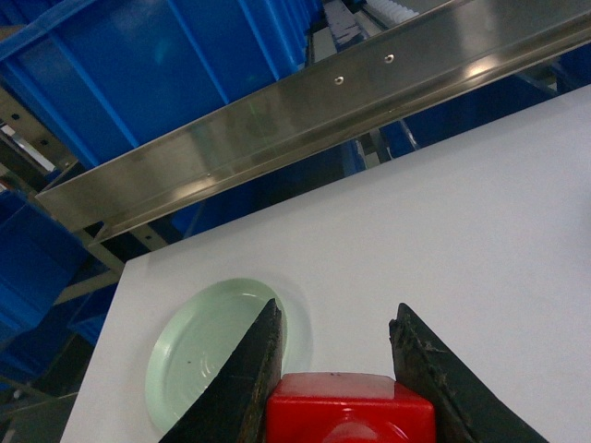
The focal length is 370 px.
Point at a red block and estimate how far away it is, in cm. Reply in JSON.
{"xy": [323, 406], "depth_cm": 7.2}
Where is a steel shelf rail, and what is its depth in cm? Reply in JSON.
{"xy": [407, 54], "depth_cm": 39.8}
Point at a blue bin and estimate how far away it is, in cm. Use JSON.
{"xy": [114, 73], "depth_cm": 40.8}
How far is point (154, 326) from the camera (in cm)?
49.5
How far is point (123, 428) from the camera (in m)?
0.404
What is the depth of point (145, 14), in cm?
37.2
